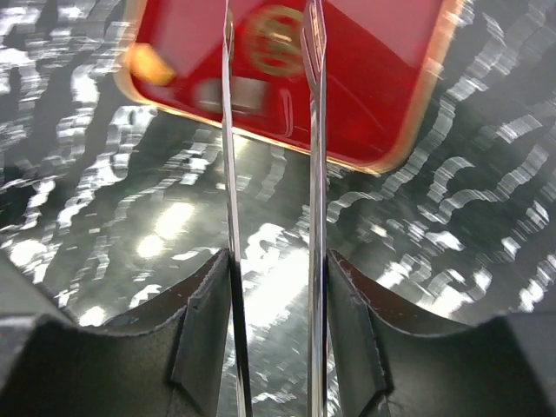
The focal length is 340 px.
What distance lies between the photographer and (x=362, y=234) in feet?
0.929

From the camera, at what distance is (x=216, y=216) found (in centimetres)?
30.0

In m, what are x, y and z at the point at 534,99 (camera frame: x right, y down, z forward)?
(0.194, -0.087, 0.258)

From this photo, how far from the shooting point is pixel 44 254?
326mm

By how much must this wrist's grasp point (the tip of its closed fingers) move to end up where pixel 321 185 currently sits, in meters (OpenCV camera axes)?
(0.019, -0.031, 0.000)

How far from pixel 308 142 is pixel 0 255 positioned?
32.0 centimetres

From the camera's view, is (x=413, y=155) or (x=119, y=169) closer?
(x=413, y=155)

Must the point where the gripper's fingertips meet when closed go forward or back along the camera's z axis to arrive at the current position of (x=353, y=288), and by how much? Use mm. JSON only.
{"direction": "back", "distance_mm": 52}

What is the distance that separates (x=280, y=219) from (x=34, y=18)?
292 mm

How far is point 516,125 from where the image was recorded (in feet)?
0.857

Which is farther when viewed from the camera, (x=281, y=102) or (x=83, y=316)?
(x=83, y=316)

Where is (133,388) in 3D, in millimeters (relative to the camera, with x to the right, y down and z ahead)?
(-25, 29, 56)

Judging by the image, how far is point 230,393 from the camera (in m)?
0.309

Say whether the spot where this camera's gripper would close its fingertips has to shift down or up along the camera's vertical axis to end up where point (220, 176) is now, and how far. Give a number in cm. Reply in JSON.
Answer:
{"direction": "up", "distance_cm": 5.0}

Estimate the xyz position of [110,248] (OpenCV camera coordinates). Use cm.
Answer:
(-15.9, 3.3, 31.6)

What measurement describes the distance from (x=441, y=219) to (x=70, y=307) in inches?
13.72

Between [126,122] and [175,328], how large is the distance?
0.924 feet

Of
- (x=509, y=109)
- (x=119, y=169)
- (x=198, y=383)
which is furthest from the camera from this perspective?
(x=119, y=169)

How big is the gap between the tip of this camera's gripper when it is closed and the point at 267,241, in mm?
146

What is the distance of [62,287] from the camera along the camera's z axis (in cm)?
32.5

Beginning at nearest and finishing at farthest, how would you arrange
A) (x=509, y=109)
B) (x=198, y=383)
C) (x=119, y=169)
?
(x=198, y=383), (x=509, y=109), (x=119, y=169)

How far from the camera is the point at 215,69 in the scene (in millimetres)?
287

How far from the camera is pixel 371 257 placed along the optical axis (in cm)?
28.3

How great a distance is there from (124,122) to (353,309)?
28.9 cm

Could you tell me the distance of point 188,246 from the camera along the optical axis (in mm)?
305

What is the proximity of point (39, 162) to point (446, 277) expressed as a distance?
38.1 centimetres

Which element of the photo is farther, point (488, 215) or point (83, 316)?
point (83, 316)
